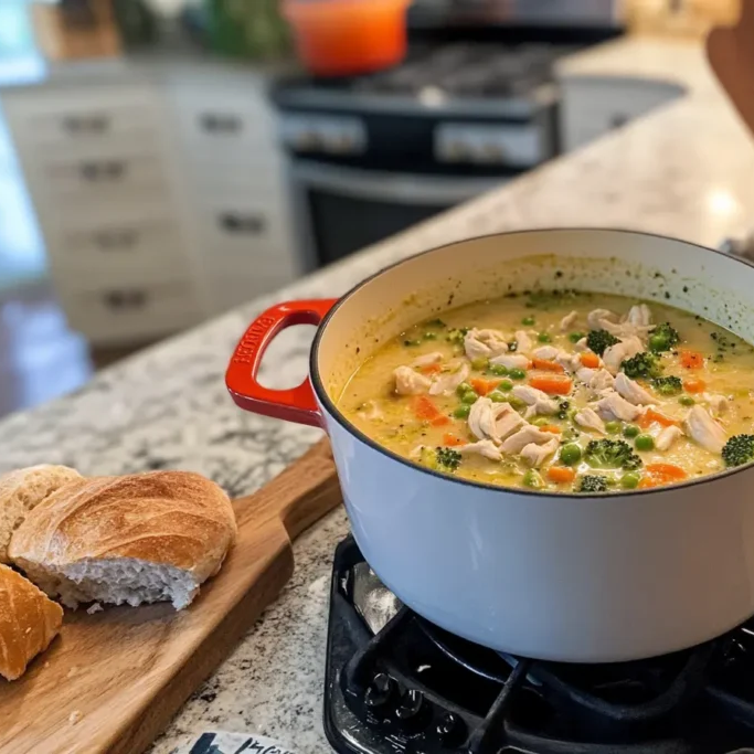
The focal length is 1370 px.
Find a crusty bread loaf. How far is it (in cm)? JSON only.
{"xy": [127, 539], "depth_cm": 65.0}
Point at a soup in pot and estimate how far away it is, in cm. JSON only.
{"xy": [572, 395], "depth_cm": 73.4}
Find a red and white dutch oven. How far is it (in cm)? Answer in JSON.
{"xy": [582, 540], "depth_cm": 55.4}
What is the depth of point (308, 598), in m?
0.709
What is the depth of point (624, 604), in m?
0.577
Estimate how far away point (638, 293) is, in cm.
81.5
